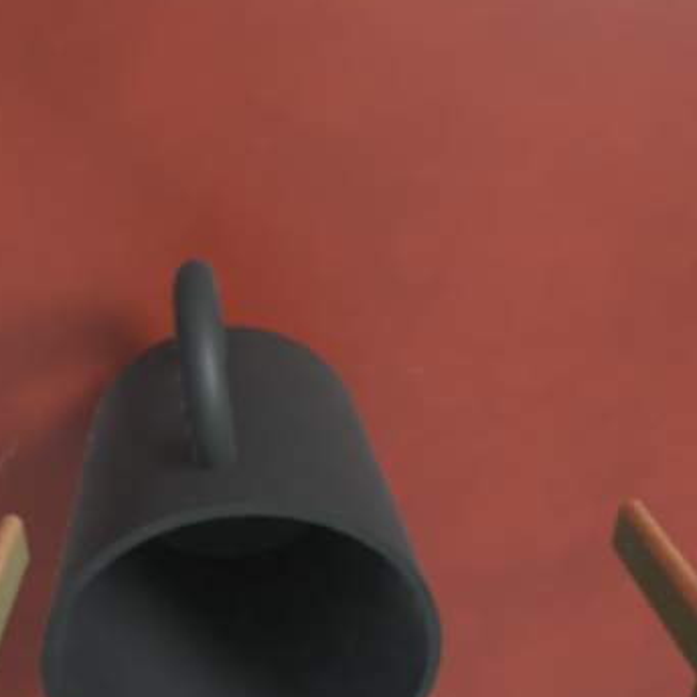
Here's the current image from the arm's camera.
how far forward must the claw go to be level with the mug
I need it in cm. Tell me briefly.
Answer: 10.1 cm in the pointing direction.
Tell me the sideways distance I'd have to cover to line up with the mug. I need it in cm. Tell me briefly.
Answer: It's 1.2 cm to the left.
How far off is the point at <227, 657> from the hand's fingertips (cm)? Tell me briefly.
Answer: I estimate 13.4 cm.
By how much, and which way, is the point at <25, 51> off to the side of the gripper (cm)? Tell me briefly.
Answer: I'd say 6.8 cm to the left.
